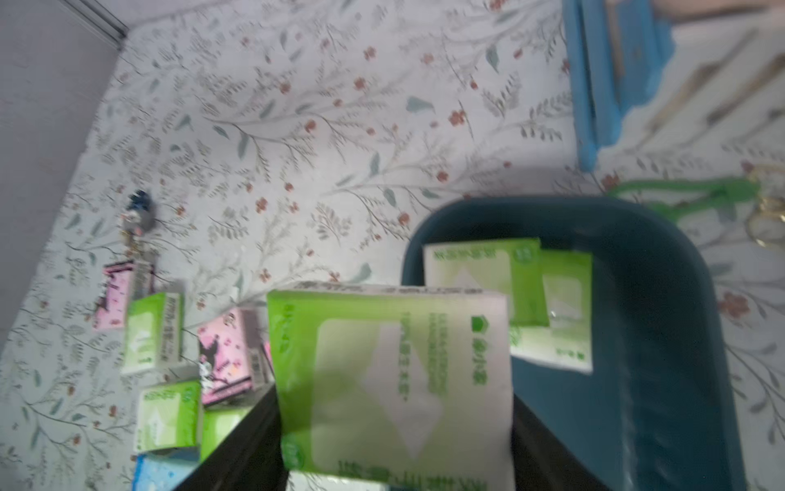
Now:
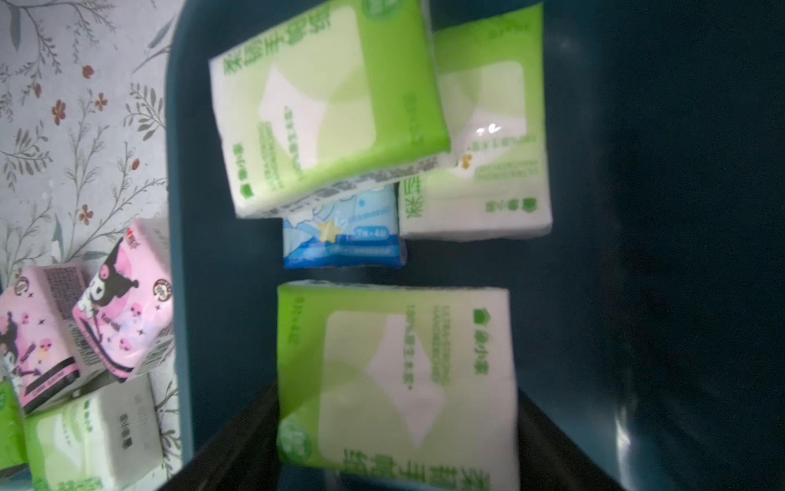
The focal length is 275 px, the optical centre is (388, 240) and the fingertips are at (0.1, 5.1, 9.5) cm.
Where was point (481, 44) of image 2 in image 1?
[559, 265]
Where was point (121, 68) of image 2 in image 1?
[313, 191]
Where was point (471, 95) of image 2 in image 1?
[552, 290]
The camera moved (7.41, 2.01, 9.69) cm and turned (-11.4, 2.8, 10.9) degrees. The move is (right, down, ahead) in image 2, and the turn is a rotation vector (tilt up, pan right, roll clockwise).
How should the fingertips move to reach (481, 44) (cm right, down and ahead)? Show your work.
Match in image 1: (559, 265)
Lens distortion: small, but non-square pixels can throw off triangulation
Depth ≈ 9.4 cm
Right of the camera ≈ 3.2 cm
Down from the camera ≈ -6.2 cm
From the fingertips = (right, down, depth) - fingertips = (3.2, -6.2, 9.4) - (0.1, 5.1, 9.5) = (3.1, -11.3, -0.1) cm
Between the fingers? no
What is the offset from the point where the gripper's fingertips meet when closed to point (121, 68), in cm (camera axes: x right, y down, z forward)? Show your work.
Match in image 1: (313, 191)
Lens distortion: small
Corrected for the turn = (313, 191) rotated by (11.4, -2.8, -10.9) degrees = (280, 149)
Parallax in x = 280 - 121 = 159 px
Pixels from centre = 280 - 388 = -108 px
Depth = (focal length * move right - pixels from centre * move ahead) / parallax = (275 * 7.41 - (-108) * 9.69) / 159 = (2037.75 - (-1046.52)) / 159 = 3084.27 / 159 = 19.4 cm
Right of the camera ≈ -18.9 cm
Down from the camera ≈ -11.3 cm
From the fingertips = (right, down, depth) - fingertips = (-18.9, -11.3, 19.4) - (0.1, 5.1, 9.5) = (-19.0, -16.4, 9.9) cm
Between the fingers? no
